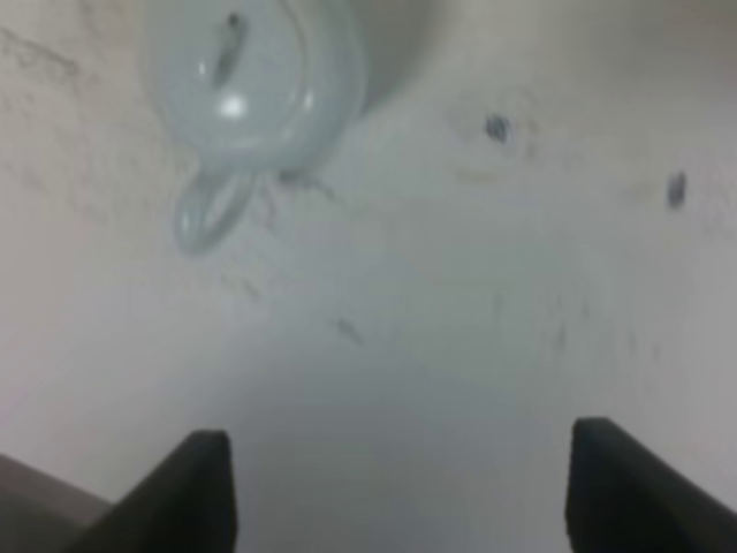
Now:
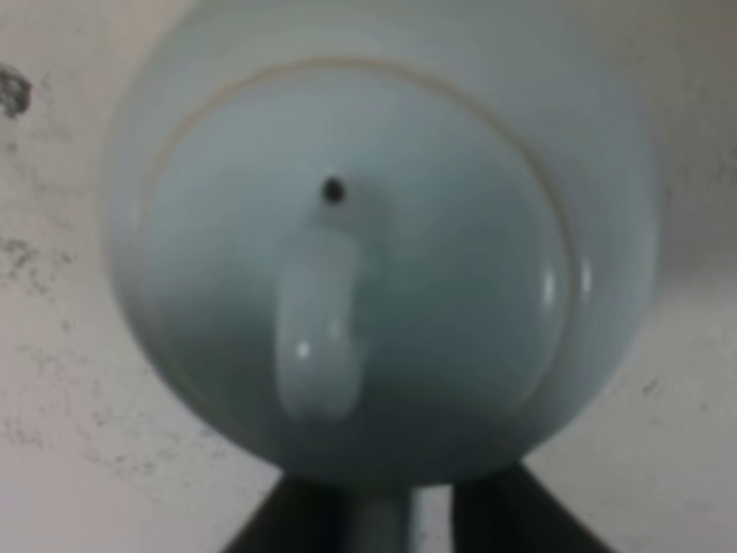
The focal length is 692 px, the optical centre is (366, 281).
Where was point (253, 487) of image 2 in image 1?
[164, 239]
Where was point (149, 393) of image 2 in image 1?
[118, 166]
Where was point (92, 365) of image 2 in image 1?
[90, 141]
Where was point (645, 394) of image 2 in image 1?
[385, 222]
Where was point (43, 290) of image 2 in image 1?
[75, 89]
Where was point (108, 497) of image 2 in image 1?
[75, 228]
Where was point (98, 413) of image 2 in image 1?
[85, 172]
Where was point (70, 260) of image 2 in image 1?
[97, 75]
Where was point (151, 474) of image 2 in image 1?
[105, 218]
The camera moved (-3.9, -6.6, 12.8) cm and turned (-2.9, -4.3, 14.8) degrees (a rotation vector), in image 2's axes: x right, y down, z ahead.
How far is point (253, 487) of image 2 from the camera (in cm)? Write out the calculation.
Match in image 1: (164, 239)
Lens distortion: small
With the camera's turn undone = (164, 239) rotated by (2.9, 4.3, -14.8) degrees = (210, 251)
Parallax in y = 251 − 487 = -236 px
Pixels from centre = 251 − 281 = -30 px
Depth = (focal length × move down − pixels from centre × move ahead) / parallax = (692 × (-6.6) − (-30) × 12.8) / (-236) = (-4567.2 − (-384)) / (-236) = -4183.2 / (-236) = 17.7 cm
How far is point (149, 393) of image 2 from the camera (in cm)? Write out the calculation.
Match in image 1: (118, 166)
Lens distortion: small
With the camera's turn undone = (118, 166) rotated by (2.9, 4.3, -14.8) degrees = (148, 193)
Parallax in y = 193 − 393 = -200 px
Pixels from centre = 193 − 281 = -88 px
Depth = (focal length × move down − pixels from centre × move ahead) / parallax = (692 × (-6.6) − (-88) × 12.8) / (-200) = (-4567.2 − (-1126.4)) / (-200) = -3440.8 / (-200) = 17.2 cm
